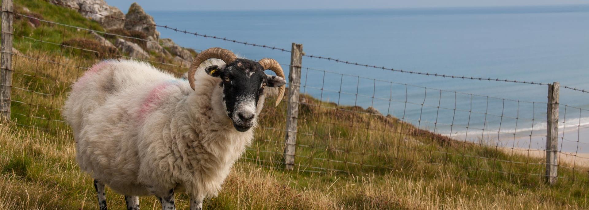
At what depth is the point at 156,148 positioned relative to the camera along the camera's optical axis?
13.4ft

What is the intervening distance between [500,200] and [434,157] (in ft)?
7.49

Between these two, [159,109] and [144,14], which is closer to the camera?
[159,109]

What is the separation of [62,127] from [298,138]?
3991 millimetres

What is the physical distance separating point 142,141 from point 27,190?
147 centimetres

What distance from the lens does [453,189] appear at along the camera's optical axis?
702 cm

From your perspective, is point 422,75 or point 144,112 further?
point 422,75

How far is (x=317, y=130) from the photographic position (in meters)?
9.40

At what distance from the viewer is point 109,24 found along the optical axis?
22500 millimetres

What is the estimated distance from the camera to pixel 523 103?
1239 inches

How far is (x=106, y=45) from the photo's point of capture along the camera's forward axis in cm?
1469

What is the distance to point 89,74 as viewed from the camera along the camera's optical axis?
5.16 meters

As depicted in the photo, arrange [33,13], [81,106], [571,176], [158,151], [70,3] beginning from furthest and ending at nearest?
[70,3] > [33,13] > [571,176] > [81,106] > [158,151]

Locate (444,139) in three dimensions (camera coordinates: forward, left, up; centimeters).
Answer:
(1104, -347, -78)

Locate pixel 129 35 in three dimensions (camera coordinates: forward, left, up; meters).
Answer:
(20.55, 7.07, 2.97)

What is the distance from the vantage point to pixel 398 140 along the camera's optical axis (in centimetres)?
917

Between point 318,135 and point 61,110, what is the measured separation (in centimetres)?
439

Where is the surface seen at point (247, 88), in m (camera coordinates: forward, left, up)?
(4.17, 0.41, 0.14)

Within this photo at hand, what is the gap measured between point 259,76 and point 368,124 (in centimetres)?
533

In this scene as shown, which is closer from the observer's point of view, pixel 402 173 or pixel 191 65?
pixel 191 65

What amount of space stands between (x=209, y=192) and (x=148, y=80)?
1465 mm

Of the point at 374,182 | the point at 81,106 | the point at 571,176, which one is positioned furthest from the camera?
the point at 571,176

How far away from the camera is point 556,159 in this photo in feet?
27.5
